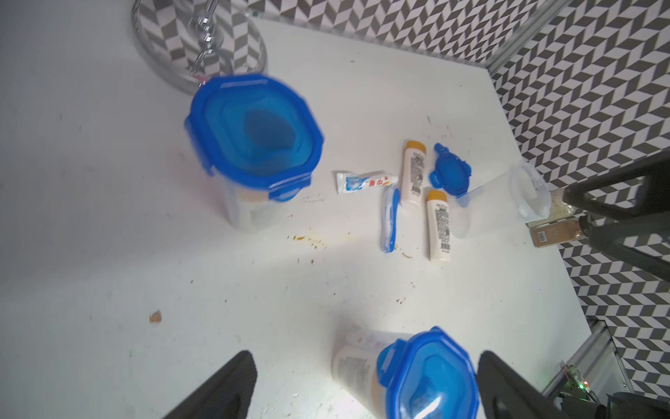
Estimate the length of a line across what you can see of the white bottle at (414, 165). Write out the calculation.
True size ~ 12.0 cm
Opposite edges: (409, 207), (417, 141)
Size in pixels = sqrt((417 - 409)**2 + (207 - 141)**2) = 66 px
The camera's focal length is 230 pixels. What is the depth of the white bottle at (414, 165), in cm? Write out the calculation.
Distance = focal length * true size / size in pixels = 230 * 12.0 / 66 = 41.8 cm
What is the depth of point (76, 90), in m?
0.245
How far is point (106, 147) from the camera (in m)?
0.243
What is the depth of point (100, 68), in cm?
26.0
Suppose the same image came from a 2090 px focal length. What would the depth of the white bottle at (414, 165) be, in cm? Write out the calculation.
Distance = focal length * true size / size in pixels = 2090 * 12.0 / 66 = 380.0 cm
